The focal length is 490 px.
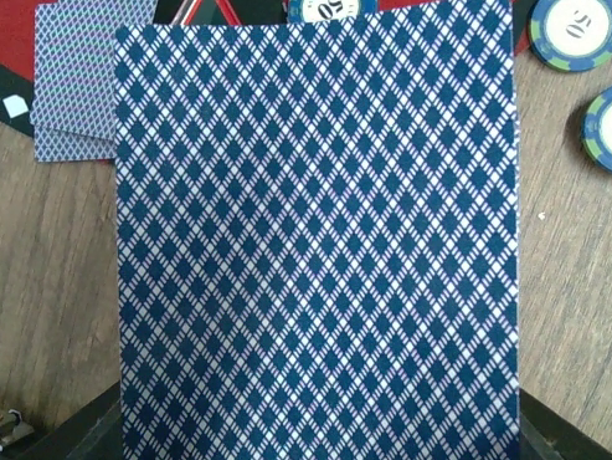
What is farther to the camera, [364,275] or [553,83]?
[553,83]

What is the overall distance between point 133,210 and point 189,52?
2.5 centimetres

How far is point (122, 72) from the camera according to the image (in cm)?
7.3

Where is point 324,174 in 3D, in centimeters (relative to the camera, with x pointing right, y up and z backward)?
(0.3, 0.8, -7.2)

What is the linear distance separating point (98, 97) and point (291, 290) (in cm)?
21.4

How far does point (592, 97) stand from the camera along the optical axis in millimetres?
211

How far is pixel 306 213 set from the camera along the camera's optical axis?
73 millimetres

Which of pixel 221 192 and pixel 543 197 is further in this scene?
pixel 543 197

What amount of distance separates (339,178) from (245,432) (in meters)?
0.042

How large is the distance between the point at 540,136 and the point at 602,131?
24 millimetres

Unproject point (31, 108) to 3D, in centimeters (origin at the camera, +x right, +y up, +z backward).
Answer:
(-14.5, 6.4, -25.5)

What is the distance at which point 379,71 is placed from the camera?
0.227ft

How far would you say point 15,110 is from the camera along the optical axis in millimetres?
259

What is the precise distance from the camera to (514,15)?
214 mm

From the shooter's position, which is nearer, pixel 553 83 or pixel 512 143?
pixel 512 143

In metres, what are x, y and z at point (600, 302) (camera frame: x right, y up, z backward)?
(0.128, -0.031, -0.209)

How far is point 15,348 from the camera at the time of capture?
0.852 feet

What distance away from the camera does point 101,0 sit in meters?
0.248

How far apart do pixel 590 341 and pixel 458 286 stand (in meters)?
0.178

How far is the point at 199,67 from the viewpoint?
7.2cm
